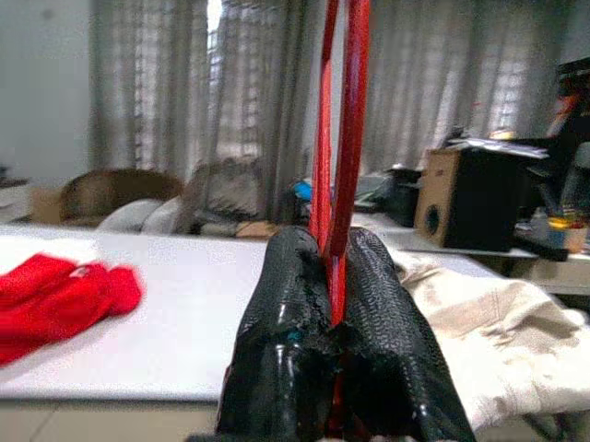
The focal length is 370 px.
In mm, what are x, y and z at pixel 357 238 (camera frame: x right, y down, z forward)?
(14, 5, 80)

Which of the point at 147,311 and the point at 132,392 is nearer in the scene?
the point at 132,392

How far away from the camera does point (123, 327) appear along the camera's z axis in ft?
1.814

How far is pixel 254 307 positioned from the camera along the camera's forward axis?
6.4 centimetres

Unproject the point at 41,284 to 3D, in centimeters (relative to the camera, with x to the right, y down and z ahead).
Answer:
(-35.9, 9.7, 51.4)

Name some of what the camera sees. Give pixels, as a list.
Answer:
- red hanger (343, 139)
- speaker box (460, 197)

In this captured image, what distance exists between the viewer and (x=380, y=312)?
6.2 cm

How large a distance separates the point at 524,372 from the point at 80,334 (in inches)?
23.76

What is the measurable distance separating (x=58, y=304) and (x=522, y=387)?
616mm

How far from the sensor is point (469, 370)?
0.464 m

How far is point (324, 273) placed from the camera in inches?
2.74

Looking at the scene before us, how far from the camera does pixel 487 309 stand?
0.604 metres

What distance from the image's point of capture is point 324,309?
63 mm

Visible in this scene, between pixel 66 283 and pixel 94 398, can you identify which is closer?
pixel 94 398

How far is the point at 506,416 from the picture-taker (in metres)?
0.417

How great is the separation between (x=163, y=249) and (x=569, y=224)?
3.716 ft

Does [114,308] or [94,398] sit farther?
[114,308]

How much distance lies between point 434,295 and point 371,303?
2.097ft
